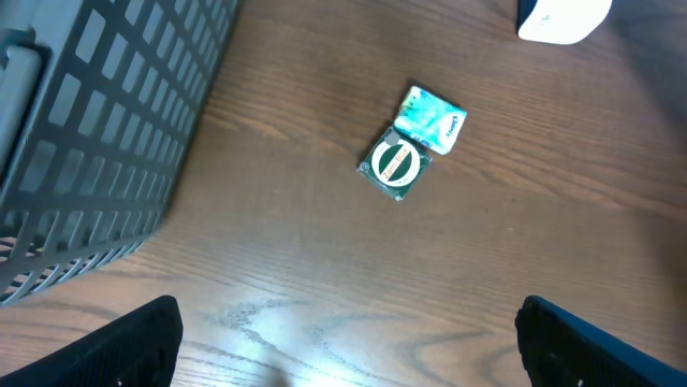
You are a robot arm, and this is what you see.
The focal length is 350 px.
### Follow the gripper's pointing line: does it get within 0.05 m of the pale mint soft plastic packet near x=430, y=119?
no

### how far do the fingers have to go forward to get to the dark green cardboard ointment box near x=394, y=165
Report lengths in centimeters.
30.4 cm ahead.

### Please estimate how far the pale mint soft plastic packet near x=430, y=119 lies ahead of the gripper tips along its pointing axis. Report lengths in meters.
About 0.327 m.

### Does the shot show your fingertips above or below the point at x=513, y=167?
The fingertips appear below the point at x=513, y=167 in the shot.

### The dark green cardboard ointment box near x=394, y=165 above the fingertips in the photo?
Yes.

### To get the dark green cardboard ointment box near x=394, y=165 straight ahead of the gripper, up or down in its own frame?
The gripper should go down.

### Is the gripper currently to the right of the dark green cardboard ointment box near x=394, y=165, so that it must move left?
no

